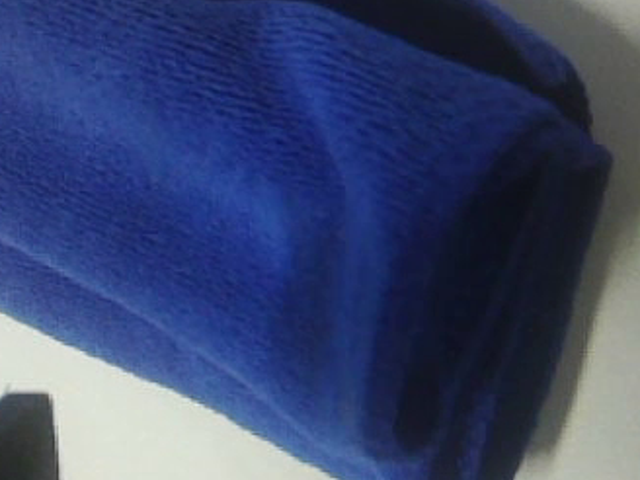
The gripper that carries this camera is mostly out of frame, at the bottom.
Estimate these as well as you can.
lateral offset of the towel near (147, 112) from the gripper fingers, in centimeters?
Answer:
2.8 to the left
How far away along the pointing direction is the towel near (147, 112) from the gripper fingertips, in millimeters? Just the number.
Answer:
38
